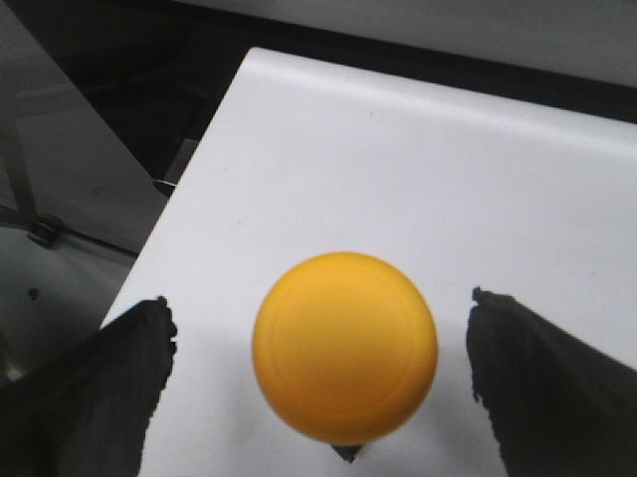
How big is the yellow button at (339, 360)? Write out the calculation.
True size ≈ 3.7 cm
Edges: (307, 435), (382, 262)
Size in the image = √((382 - 307)² + (435 - 262)²) = 189 px
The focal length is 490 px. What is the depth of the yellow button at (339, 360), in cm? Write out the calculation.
Distance = focal length · true size / size in the image = 490 · 3.7 / 189 = 9.6 cm
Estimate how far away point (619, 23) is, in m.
0.166
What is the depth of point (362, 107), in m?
0.217
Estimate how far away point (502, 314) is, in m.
0.100
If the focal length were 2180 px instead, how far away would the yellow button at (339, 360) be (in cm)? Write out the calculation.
Distance = focal length · true size / size in the image = 2180 · 3.7 / 189 = 42.7 cm
